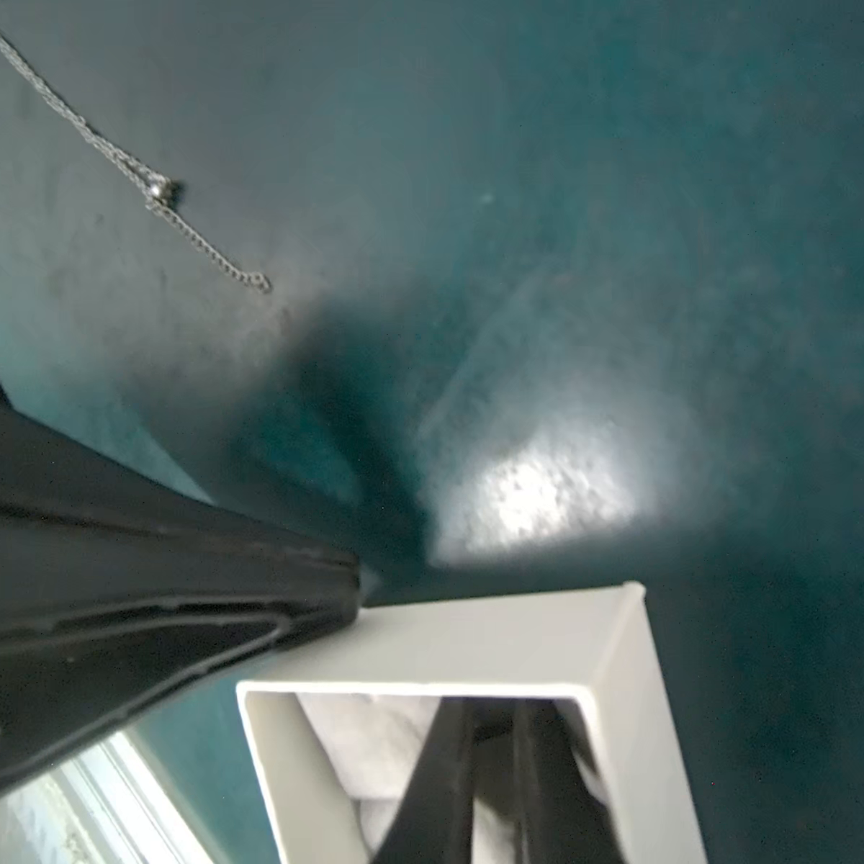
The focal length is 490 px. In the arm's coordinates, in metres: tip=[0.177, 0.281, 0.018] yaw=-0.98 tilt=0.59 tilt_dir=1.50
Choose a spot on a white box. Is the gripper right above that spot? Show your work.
White box: at (567, 643)
Where the gripper would land: (488, 699)
Gap right in the picture ≈ 0.019 m
Gap up in the picture ≈ 0.021 m
Picture right, in the arm's axes = (cos(yaw), sin(yaw)) = (cos(-0.98), sin(-0.98)) = (0.557, -0.830)
Picture up, in the arm's axes = (-sin(yaw), cos(yaw)) = (0.830, 0.557)
Move = gap right × picture right + gap up × picture up = 0.019 × (0.557, -0.830) + 0.021 × (0.830, 0.557) = (0.028, -0.004) m
Goal = tip + move = (0.177, 0.281) + (0.028, -0.004) = (0.205, 0.277) m
Length of the move = √(0.028² + (-0.004)²) = 0.028 m
Lined up (within 0.02 m)? 0.028 ≥ 0.02, so no
